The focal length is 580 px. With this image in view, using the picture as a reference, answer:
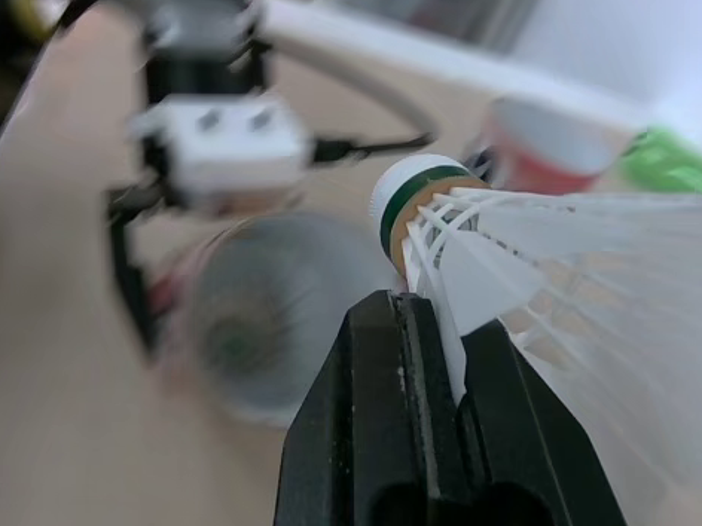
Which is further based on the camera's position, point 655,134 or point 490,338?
point 655,134

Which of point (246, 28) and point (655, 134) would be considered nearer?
point (246, 28)

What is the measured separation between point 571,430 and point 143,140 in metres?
0.225

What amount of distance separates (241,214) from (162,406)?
0.347 feet

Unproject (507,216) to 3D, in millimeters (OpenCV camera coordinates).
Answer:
(25, -8, 93)

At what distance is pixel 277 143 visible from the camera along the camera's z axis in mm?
220

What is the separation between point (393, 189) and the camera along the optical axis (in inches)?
4.58

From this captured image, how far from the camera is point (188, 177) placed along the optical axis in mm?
209

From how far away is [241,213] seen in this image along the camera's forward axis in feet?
0.746

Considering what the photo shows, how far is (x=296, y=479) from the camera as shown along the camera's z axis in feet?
0.201

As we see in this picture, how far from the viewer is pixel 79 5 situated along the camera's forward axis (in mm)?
261

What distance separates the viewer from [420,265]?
9.6 centimetres

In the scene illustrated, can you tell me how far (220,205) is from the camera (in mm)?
220

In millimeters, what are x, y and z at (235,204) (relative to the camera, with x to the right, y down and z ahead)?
(-44, -22, 221)

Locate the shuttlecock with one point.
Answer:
[585, 281]

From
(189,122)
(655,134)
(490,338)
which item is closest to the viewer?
(490,338)

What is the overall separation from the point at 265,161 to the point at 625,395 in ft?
0.486

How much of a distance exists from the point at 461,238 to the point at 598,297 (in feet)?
0.117
